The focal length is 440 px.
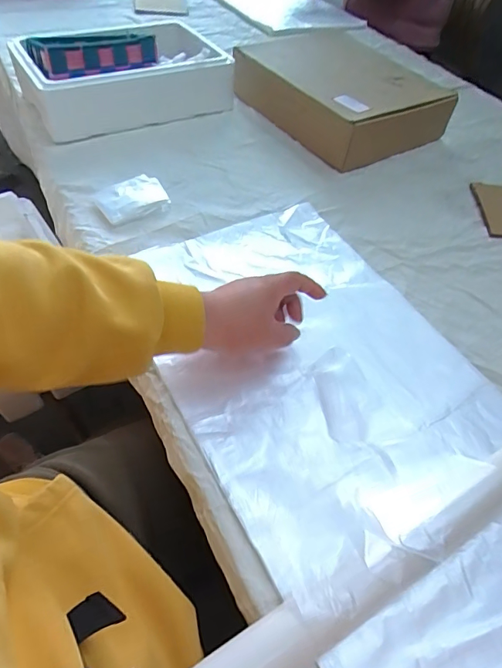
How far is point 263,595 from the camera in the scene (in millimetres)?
331

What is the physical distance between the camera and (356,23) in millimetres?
1076

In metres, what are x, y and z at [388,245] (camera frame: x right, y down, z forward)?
(0.187, -0.120, 0.596)

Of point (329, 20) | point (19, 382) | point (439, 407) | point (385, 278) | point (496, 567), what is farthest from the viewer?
point (329, 20)

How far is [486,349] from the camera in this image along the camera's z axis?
1.633ft

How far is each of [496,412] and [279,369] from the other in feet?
0.74

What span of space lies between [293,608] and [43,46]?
0.81 meters

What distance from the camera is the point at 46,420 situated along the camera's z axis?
0.72 meters

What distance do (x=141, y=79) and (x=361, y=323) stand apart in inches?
20.87

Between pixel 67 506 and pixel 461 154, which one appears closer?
pixel 67 506

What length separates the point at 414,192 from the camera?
0.66 m

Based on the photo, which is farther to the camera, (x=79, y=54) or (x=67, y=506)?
(x=79, y=54)

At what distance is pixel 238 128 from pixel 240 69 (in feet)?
0.29

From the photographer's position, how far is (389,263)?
22.66 inches

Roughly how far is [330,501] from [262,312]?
175 mm

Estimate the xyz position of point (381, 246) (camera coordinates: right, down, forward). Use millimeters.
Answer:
(176, -119, 594)

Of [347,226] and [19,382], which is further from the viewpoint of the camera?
[347,226]

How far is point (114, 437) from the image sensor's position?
517mm

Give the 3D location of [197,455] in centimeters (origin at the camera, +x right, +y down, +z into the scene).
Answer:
(-4.8, 10.9, 39.3)

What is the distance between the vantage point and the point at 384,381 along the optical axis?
455mm

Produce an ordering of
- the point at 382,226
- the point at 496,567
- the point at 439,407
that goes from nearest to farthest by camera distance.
the point at 496,567
the point at 439,407
the point at 382,226

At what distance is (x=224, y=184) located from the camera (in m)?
0.65

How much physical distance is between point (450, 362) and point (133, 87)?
0.62 meters
